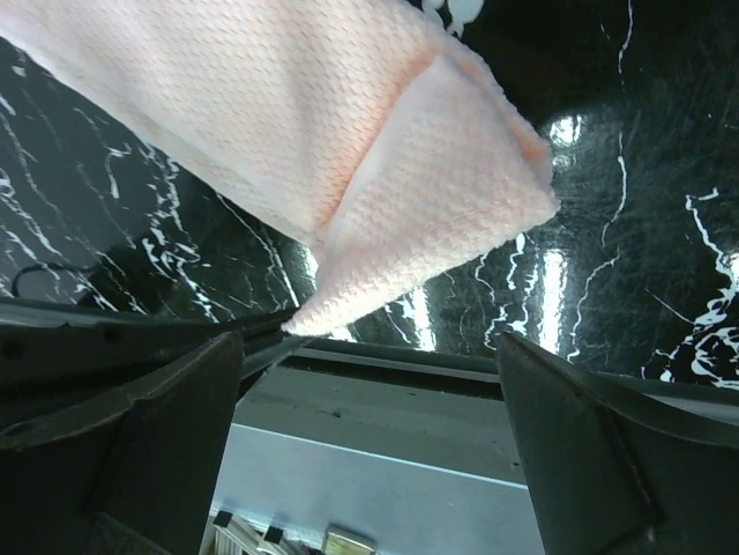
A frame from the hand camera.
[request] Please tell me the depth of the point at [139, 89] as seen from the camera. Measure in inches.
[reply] Somewhere near 8.0 in.
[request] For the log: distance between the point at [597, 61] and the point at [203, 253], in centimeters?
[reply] 24.4 cm or so.
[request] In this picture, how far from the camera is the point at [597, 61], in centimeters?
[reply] 15.4 cm from the camera.
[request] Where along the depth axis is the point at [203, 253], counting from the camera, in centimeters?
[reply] Estimated at 29.7 cm.
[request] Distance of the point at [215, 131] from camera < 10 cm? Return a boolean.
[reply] False
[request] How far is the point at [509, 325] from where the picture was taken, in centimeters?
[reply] Its depth is about 25.7 cm.
